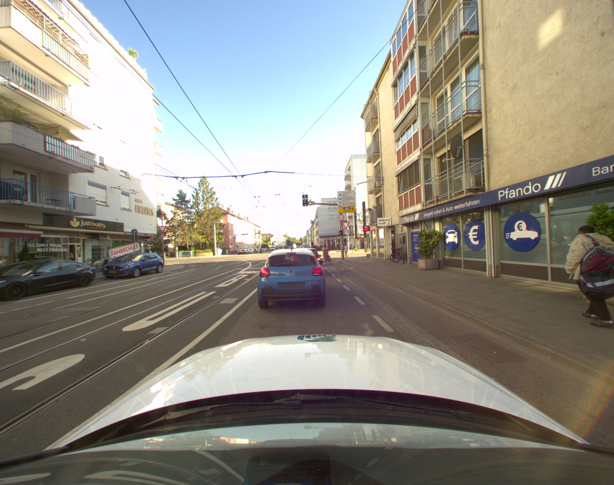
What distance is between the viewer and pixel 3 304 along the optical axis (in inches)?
347

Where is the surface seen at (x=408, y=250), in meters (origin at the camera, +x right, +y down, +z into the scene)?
(6.32, 0.49, 14.52)

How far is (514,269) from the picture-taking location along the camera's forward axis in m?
7.31

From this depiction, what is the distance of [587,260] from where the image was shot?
3.53 m

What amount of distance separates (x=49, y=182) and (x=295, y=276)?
63.9ft

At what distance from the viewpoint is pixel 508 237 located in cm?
750

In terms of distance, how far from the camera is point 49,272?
1125cm

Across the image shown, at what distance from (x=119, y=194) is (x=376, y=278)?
70.2 ft

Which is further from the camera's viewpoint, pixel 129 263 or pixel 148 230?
pixel 148 230

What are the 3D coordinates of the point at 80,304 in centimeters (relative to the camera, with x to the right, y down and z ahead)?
(-690, 187, 745)

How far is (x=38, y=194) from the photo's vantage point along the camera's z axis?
15.2 meters

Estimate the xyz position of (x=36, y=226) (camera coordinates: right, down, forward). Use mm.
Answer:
(-15247, -913, 13908)

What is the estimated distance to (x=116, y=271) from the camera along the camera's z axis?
14633 mm

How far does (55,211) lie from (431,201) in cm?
2018

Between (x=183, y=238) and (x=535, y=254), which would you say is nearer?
(x=535, y=254)

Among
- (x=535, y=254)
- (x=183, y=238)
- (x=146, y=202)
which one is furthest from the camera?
(x=183, y=238)

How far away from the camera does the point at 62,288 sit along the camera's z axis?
11.4m

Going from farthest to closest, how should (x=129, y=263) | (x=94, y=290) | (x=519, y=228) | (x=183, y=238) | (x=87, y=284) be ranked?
(x=183, y=238), (x=129, y=263), (x=87, y=284), (x=94, y=290), (x=519, y=228)

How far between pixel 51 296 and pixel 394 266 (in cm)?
1578

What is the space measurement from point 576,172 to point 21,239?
22.9m

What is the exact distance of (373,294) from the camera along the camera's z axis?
7.28 meters

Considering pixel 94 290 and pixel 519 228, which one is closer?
pixel 519 228

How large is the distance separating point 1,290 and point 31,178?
9523mm
